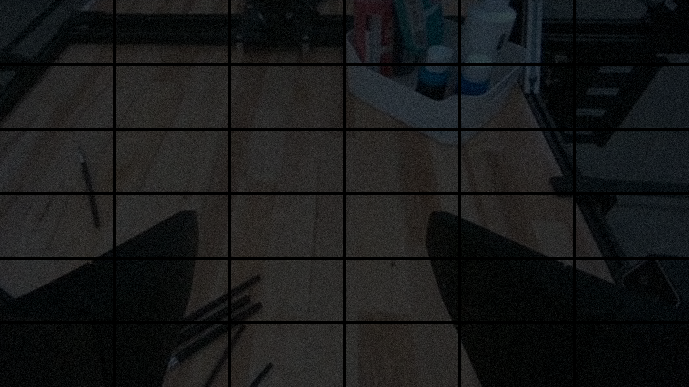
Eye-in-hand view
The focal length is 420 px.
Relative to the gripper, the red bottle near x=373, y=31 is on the right.
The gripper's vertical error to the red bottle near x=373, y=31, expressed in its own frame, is 27 mm up.
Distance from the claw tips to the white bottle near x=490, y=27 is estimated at 428 mm.
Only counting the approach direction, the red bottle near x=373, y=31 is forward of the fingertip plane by 433 mm.
